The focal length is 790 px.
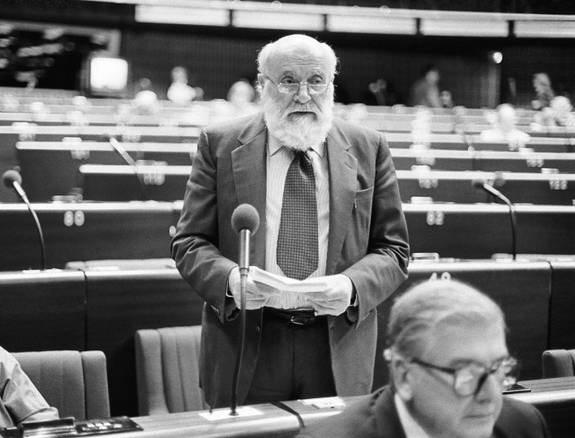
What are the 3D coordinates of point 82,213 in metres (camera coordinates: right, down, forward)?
(-0.90, -0.02, 3.47)

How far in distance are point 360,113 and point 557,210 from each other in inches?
179

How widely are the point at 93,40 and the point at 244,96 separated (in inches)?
225

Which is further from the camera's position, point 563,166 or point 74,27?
point 74,27

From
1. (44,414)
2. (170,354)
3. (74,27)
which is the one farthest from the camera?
(74,27)

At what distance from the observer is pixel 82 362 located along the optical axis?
207cm

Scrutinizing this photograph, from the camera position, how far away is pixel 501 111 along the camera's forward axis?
8.13 m

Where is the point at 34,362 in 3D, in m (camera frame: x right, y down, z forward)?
(-0.65, 0.37, 2.04)

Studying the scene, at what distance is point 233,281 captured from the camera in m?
1.67

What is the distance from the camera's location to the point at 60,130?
20.8ft

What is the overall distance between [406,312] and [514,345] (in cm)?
222

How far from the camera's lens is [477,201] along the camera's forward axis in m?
5.87

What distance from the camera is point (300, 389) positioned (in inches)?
70.1

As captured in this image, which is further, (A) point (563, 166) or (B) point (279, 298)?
(A) point (563, 166)

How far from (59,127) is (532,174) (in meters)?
3.75

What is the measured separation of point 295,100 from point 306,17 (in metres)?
11.5

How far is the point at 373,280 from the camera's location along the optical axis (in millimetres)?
1747

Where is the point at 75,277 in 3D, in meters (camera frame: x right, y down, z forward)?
(-0.68, 0.19, 2.55)

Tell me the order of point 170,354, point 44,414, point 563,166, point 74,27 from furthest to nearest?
point 74,27 > point 563,166 > point 170,354 > point 44,414

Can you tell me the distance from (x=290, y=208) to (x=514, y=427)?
2.83 feet

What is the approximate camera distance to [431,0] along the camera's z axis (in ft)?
44.1

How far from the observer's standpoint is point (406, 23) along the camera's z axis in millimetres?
13156

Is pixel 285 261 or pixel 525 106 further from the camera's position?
pixel 525 106
